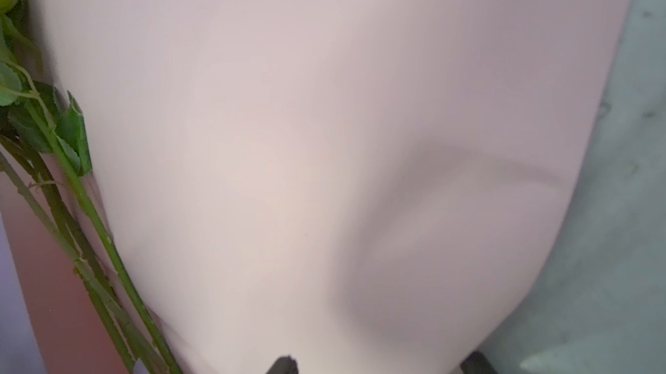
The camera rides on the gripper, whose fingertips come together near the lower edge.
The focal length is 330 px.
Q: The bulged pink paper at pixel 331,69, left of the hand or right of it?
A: left
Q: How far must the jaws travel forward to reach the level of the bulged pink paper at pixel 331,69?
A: approx. 0.041 meters
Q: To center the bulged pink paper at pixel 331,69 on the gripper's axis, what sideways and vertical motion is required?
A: 0.012 meters to the left and 0.072 meters up
